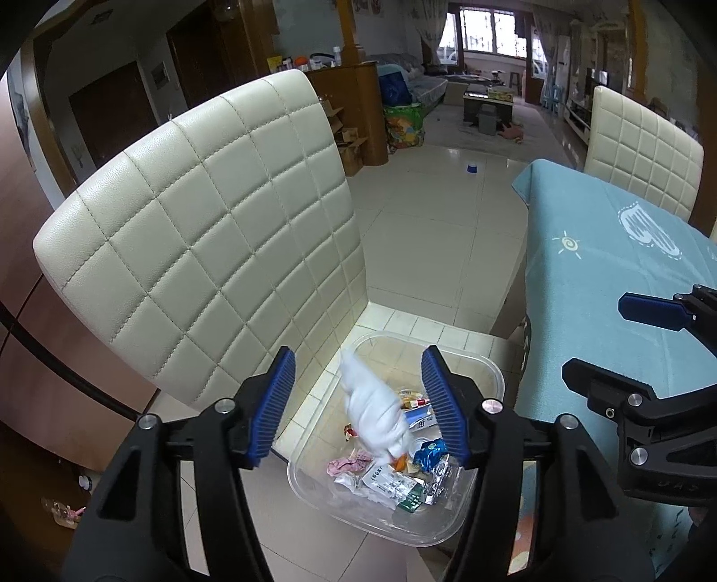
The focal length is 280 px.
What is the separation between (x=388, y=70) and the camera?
1931mm

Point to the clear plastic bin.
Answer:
(485, 378)

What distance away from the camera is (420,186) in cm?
180.8

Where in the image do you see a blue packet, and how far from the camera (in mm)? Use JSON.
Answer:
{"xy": [429, 452], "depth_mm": 345}

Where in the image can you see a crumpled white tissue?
[374,411]

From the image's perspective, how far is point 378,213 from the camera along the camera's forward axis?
1656 mm

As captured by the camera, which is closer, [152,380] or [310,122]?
[152,380]

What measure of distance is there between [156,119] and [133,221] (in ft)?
13.13

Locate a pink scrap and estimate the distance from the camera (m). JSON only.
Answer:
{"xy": [347, 463], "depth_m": 0.369}

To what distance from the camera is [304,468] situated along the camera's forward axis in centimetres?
29.9

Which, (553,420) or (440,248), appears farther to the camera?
(440,248)

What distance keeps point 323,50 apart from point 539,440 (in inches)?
96.07

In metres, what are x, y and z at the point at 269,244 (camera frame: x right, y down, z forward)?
(-0.109, -0.054, 0.328)

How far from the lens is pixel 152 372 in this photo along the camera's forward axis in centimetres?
20.9

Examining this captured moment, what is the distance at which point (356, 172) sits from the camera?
6.716 ft

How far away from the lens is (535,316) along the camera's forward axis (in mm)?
252

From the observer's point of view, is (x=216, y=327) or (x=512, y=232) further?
(x=512, y=232)

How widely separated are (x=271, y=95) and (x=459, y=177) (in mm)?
1899

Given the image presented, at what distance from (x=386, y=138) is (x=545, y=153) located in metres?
1.68

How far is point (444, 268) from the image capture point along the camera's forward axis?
4.263 ft

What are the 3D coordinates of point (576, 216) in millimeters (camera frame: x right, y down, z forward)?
(314, -103, 296)
